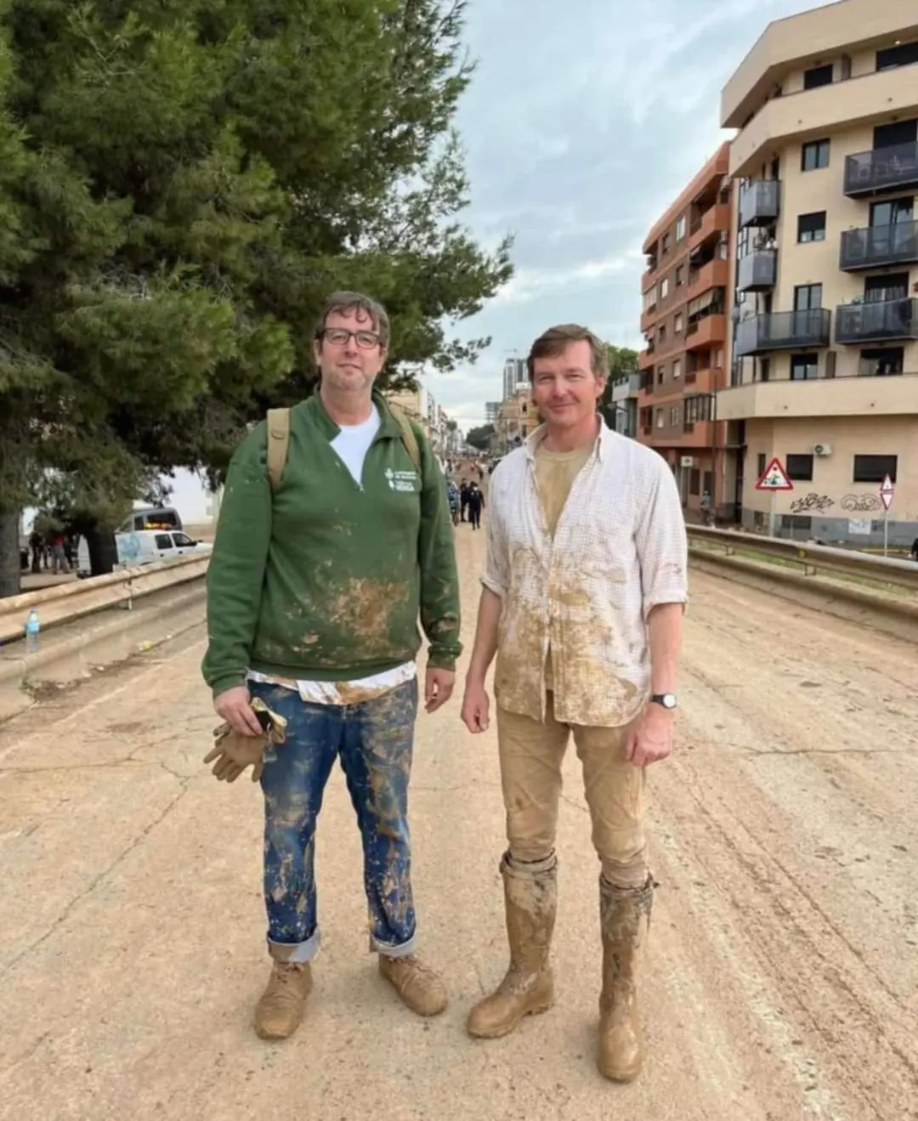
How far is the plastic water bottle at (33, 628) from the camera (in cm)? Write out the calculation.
Opposite edges: (32, 609), (32, 652)
Real size: about 37.2 cm
Apparent size = 652 - 609 = 43 px
Focal length: about 860 px
Distance from the camera = focal length * real size / apparent size = 860 * 37.2 / 43 = 744.0 cm
